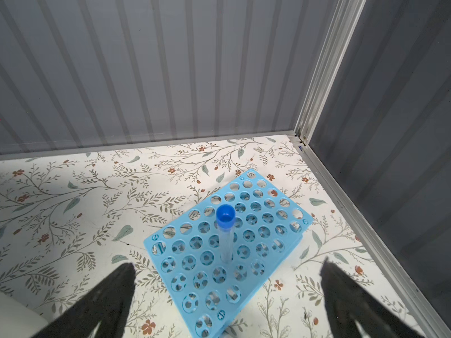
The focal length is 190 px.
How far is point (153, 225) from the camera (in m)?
0.319
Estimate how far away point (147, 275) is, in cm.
26.6
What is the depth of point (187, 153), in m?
0.449
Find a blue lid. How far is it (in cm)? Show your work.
Pixel: (225, 215)
Endpoints: (225, 204), (225, 228)
Size in pixels = 228 - 204 = 24 px
Physical size: about 1.8 cm
Distance = focal length * physical size / size in pixels = 190 * 1.8 / 24 = 14.2 cm
